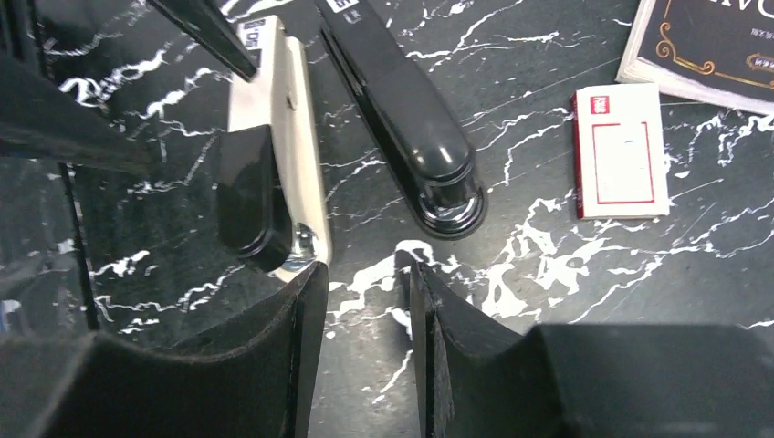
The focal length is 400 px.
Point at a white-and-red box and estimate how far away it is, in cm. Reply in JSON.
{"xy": [619, 137], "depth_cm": 19.9}
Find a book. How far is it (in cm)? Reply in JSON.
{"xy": [700, 46], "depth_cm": 19.3}
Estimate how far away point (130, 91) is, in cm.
27.3
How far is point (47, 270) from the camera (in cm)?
26.8
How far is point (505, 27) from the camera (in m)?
0.230
